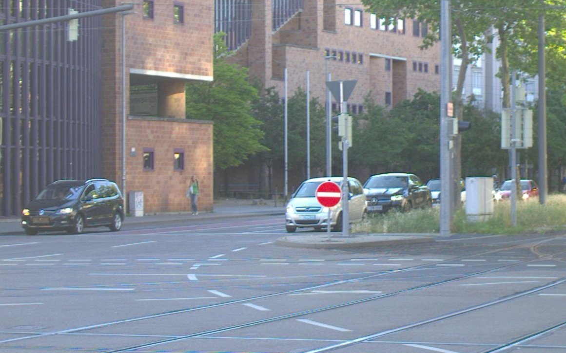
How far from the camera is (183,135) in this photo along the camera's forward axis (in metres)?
74.8

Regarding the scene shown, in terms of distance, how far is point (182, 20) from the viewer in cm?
7490

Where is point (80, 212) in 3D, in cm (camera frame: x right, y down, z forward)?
(-630, 110, 5186)

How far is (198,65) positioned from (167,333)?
193ft

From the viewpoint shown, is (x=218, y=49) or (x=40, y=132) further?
(x=218, y=49)

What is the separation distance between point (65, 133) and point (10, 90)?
12.9ft

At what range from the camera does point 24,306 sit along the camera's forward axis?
21111 mm

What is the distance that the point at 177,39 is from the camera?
74480 mm

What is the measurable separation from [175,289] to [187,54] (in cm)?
5127

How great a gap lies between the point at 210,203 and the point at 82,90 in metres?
11.3

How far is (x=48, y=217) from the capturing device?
51553 millimetres

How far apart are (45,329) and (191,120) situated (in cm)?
5761

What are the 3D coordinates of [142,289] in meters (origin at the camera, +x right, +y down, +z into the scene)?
(-2.05, 1.65, 24.42)

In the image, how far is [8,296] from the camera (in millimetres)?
23388

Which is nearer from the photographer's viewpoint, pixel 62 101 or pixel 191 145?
pixel 62 101

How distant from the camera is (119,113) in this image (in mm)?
71703

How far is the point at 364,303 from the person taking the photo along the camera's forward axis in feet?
71.7

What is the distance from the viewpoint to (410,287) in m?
24.5

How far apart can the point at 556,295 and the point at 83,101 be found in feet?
144

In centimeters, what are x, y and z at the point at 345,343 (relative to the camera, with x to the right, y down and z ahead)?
(61, 163, 1644)

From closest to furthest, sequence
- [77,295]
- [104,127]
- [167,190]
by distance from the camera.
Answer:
[77,295] < [104,127] < [167,190]

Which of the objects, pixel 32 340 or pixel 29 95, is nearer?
pixel 32 340

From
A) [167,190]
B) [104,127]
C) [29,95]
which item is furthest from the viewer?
[167,190]
